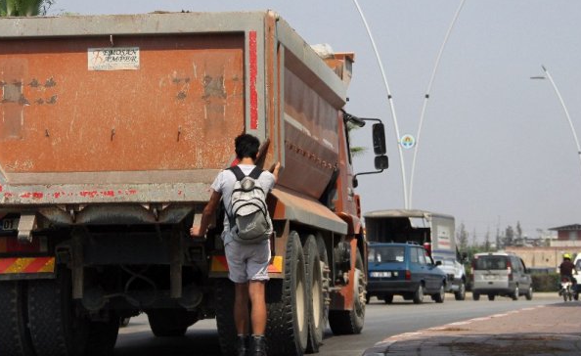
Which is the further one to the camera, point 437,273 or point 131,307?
point 437,273

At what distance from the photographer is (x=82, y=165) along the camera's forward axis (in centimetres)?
1130

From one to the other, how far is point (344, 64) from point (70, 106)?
18.1 feet

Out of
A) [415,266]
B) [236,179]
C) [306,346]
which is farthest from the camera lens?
[415,266]

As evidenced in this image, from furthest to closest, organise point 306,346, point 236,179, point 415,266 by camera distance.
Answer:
1. point 415,266
2. point 306,346
3. point 236,179

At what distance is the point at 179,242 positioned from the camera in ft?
37.4

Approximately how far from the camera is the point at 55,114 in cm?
1129

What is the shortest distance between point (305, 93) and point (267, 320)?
8.41 ft

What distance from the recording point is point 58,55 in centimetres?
1129

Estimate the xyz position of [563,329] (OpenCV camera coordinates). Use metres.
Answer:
(2.85, 1.58, 13.99)

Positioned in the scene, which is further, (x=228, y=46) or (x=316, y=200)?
(x=316, y=200)

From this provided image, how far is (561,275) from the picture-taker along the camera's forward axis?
138ft

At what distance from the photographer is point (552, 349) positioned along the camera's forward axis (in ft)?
34.8

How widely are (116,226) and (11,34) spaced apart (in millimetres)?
1866

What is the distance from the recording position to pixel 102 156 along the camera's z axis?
11277 millimetres

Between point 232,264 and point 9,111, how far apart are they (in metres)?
2.33

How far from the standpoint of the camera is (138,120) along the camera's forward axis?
11.3 m

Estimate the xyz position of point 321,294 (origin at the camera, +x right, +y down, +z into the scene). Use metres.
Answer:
(0.31, 1.18, 13.45)

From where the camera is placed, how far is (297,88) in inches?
494

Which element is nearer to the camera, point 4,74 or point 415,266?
point 4,74

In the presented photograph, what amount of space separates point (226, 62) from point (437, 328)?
4519 millimetres

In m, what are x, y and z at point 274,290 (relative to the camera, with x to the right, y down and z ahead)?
(-0.14, 0.98, 11.55)

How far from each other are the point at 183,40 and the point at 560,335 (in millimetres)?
4492
